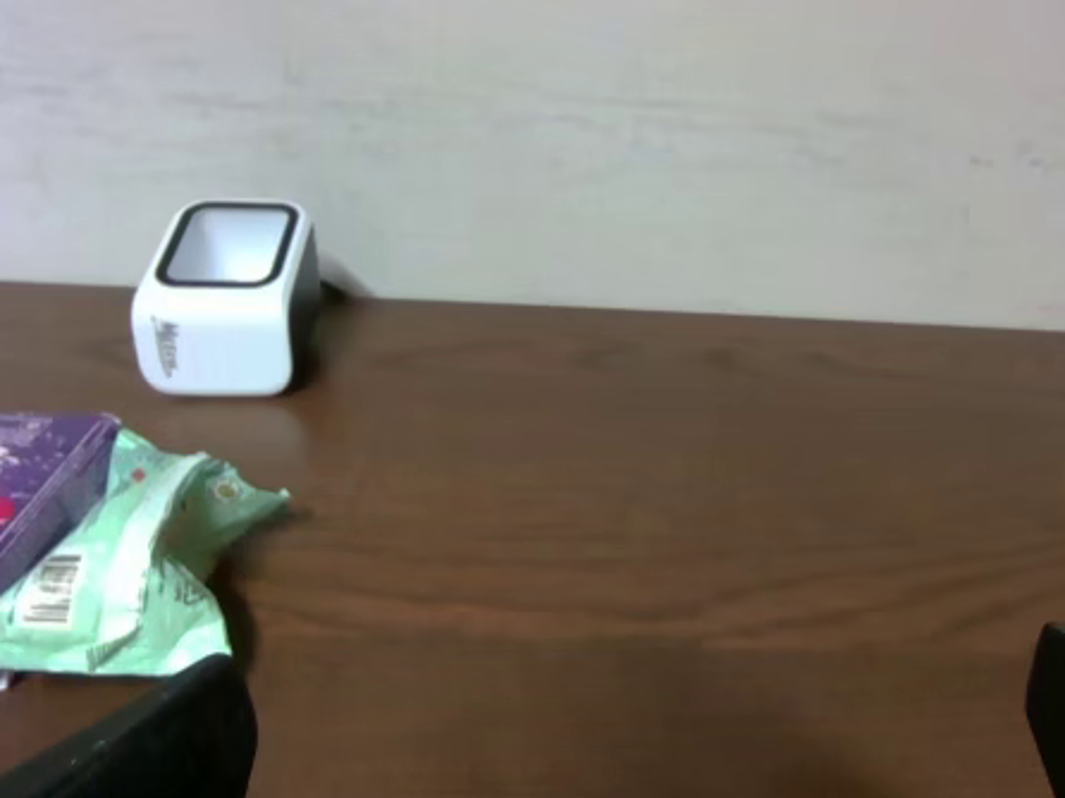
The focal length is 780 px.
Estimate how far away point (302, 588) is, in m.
0.336
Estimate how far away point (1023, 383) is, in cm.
54.5
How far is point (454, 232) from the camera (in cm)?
58.3
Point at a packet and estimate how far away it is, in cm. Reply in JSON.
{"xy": [108, 612], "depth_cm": 26.8}
